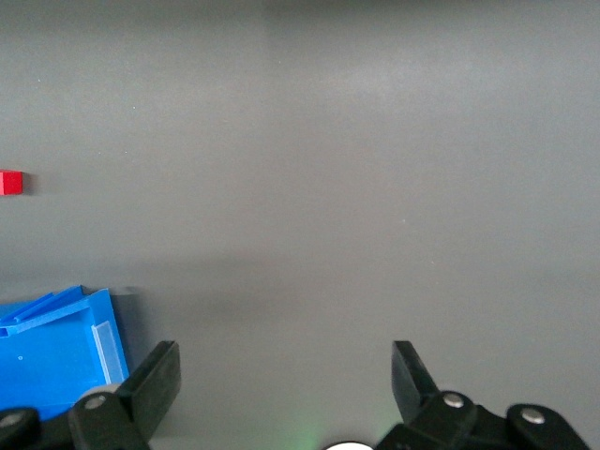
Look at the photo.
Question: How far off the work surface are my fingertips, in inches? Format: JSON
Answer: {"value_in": 16.8}

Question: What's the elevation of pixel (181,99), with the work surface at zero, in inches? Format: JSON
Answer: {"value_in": 0.0}

